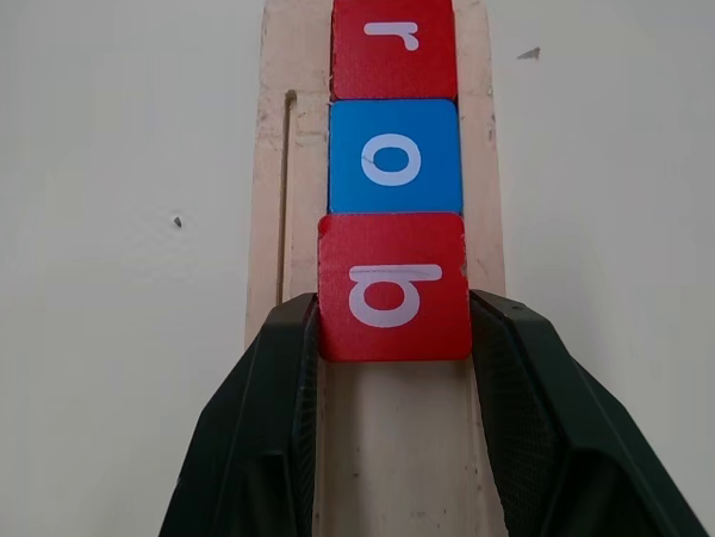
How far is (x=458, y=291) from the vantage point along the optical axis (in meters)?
0.09

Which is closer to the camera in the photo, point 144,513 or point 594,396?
point 594,396

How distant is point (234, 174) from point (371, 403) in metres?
0.06

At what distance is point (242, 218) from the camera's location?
114 mm

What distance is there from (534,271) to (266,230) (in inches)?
2.53

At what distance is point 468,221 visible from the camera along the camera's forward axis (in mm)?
109

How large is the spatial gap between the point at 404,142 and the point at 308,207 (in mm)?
26

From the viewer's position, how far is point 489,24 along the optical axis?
12.3 cm

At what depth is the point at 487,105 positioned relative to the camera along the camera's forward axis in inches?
4.50

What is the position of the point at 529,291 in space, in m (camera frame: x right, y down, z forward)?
(0.041, 0.005, 0.112)

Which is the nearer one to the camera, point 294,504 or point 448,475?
point 294,504

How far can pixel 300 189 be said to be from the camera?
11.0cm

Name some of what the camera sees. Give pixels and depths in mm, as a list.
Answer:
- wooden tray (277, 158): 112 mm

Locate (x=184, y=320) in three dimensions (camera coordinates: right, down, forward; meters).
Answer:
(-0.041, 0.012, 0.110)

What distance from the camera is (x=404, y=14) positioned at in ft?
0.37

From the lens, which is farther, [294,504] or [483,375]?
[483,375]

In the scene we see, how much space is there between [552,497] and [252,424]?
41mm

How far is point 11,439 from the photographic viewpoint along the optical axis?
10.5cm
